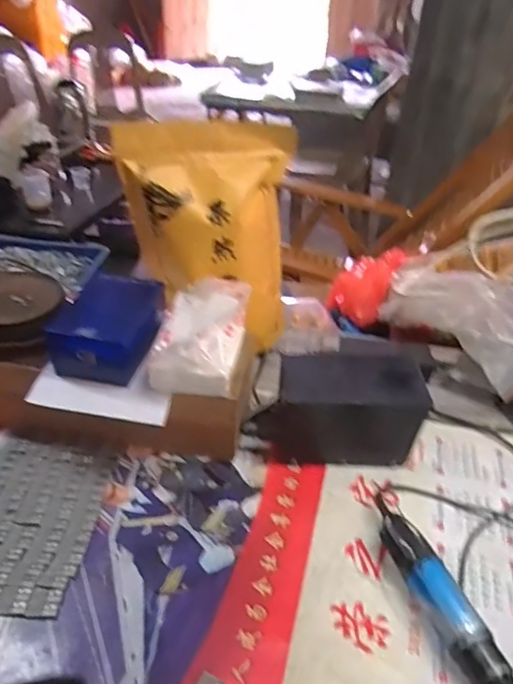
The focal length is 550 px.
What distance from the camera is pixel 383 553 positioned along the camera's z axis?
0.55 m

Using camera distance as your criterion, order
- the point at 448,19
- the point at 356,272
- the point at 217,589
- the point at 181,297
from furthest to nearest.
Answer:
the point at 448,19 → the point at 356,272 → the point at 181,297 → the point at 217,589

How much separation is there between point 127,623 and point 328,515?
9.29 inches

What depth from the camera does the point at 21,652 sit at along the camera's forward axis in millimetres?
437

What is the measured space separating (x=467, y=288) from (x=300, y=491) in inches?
15.88

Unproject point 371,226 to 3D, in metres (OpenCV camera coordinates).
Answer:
(0.535, -0.532, 2.653)

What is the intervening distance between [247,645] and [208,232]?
0.47 metres

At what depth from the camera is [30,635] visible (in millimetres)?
453

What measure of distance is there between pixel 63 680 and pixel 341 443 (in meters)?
0.42

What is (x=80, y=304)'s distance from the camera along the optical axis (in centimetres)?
63.4

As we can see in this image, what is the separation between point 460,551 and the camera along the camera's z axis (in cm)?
55.6

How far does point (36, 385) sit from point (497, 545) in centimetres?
52.6

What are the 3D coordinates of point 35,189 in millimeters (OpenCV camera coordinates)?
(-661, -450, 1657)

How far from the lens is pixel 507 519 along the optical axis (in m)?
0.59

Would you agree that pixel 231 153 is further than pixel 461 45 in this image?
No

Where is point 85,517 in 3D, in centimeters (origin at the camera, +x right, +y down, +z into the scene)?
(-18.3, 18.8, 56.3)

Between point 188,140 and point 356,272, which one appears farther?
point 356,272

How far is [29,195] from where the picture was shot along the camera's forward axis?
1671mm

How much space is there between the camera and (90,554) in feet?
1.74

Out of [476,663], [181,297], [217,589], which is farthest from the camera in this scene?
[181,297]

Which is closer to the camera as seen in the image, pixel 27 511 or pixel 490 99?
pixel 27 511

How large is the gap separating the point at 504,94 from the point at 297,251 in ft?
2.52

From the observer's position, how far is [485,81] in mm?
1697
